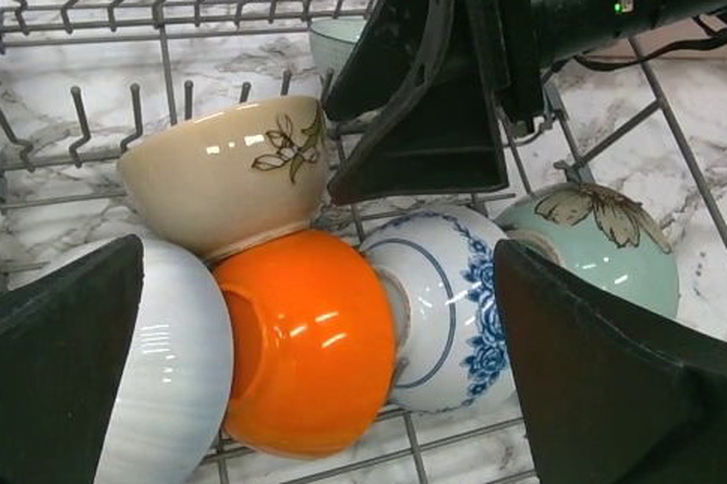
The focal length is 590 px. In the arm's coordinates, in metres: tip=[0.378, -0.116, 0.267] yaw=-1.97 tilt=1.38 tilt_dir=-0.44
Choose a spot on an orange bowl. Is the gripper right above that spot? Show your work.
Orange bowl: at (314, 331)
Going straight down, the gripper lands at: (267, 355)
Error right in the image: about 0.020 m
Error up in the image: about 0.012 m
Image right, in the arm's axes = (cos(yaw), sin(yaw)) = (cos(-1.97), sin(-1.97)) = (-0.389, -0.921)
Image up, in the arm's axes = (-sin(yaw), cos(yaw)) = (0.921, -0.389)
Move = error right * image right + error up * image up = 0.020 * (-0.389, -0.921) + 0.012 * (0.921, -0.389) = (0.003, -0.023) m
New position = tip + move = (0.378, -0.116) + (0.003, -0.023) = (0.381, -0.139) m
Distance to move = sqrt(0.003^2 + (-0.023)^2) = 0.023 m
Lined up (within 0.02 m)? 0.023 >= 0.02, so no
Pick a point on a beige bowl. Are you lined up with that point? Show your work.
Beige bowl: at (227, 182)
Going straight down, the gripper lands at: (267, 355)
Error right in the image: about -0.025 m
Error up in the image: about 0.076 m
Image right, in the arm's axes = (cos(yaw), sin(yaw)) = (cos(-1.97), sin(-1.97)) = (-0.389, -0.921)
Image up, in the arm's axes = (-sin(yaw), cos(yaw)) = (0.921, -0.389)
Move = error right * image right + error up * image up = -0.025 * (-0.389, -0.921) + 0.076 * (0.921, -0.389) = (0.080, -0.007) m
New position = tip + move = (0.378, -0.116) + (0.080, -0.007) = (0.458, -0.123) m
Distance to move = sqrt(0.080^2 + (-0.007)^2) = 0.080 m
Lined up (within 0.02 m)? 0.080 >= 0.02, so no
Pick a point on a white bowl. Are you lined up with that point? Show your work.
White bowl: at (430, 256)
Going straight down, the gripper lands at: (267, 355)
Error right in the image: about 0.078 m
Error up in the image: about 0.051 m
Image right, in the arm's axes = (cos(yaw), sin(yaw)) = (cos(-1.97), sin(-1.97)) = (-0.389, -0.921)
Image up, in the arm's axes = (-sin(yaw), cos(yaw)) = (0.921, -0.389)
Move = error right * image right + error up * image up = 0.078 * (-0.389, -0.921) + 0.051 * (0.921, -0.389) = (0.017, -0.092) m
New position = tip + move = (0.378, -0.116) + (0.017, -0.092) = (0.395, -0.208) m
Distance to move = sqrt(0.017^2 + (-0.092)^2) = 0.094 m
Lined up (within 0.02 m)? 0.094 >= 0.02, so no
